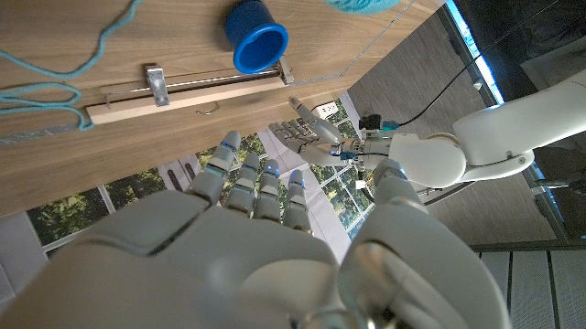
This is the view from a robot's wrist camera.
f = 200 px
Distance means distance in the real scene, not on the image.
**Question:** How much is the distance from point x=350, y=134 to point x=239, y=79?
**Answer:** 765 mm

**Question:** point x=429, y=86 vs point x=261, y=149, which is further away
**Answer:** Point x=429, y=86

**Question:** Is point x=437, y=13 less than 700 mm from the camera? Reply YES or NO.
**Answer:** NO

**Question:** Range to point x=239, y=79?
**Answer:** 392 mm

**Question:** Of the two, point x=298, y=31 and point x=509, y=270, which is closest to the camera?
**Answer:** Point x=298, y=31

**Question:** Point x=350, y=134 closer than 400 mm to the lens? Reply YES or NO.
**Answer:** NO

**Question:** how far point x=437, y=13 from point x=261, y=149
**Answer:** 1749 mm

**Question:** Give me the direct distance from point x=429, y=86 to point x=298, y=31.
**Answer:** 1763 mm

